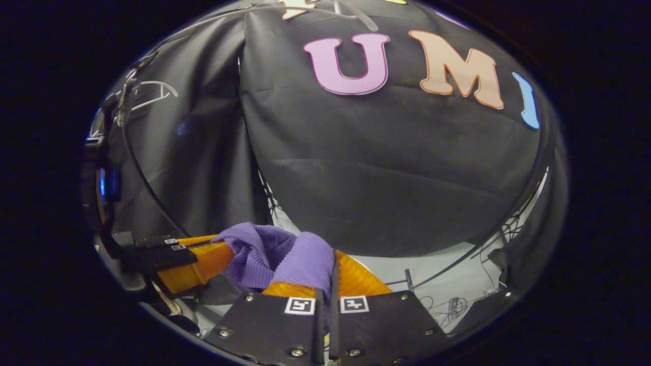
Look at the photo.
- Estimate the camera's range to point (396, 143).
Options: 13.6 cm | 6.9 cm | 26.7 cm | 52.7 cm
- 52.7 cm
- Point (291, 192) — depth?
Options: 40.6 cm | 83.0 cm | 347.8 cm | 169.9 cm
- 83.0 cm
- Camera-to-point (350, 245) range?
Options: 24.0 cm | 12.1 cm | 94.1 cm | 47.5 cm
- 94.1 cm
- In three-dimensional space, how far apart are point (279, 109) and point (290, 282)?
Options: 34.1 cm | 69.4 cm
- 69.4 cm
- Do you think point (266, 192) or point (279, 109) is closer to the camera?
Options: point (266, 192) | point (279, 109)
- point (279, 109)
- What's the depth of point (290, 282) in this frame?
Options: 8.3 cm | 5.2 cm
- 8.3 cm
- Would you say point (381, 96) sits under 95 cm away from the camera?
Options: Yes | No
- Yes
